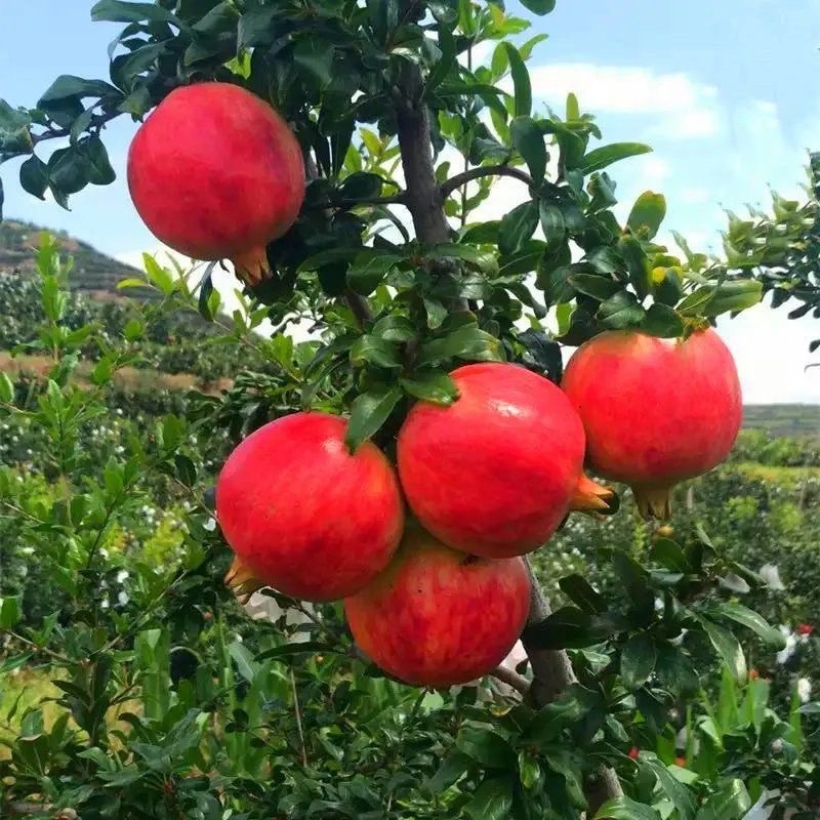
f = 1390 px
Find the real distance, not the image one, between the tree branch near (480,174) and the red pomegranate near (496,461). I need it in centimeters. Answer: 19.5 centimetres
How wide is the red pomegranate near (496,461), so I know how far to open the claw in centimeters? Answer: 8.6 centimetres
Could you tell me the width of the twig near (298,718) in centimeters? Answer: 0.3 centimetres
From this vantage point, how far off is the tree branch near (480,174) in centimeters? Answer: 74.5 centimetres
